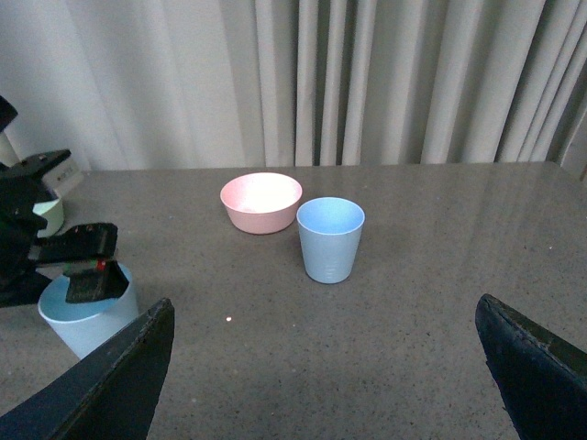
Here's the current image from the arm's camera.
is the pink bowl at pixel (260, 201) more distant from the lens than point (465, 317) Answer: yes
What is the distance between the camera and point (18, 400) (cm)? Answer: Estimated at 32.2 centimeters.
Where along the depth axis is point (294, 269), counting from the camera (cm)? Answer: 46.5 centimeters.
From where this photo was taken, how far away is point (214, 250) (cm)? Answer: It's about 50.1 centimeters away.
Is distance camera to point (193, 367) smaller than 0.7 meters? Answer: yes
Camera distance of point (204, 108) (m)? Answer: Depth: 0.660 meters.
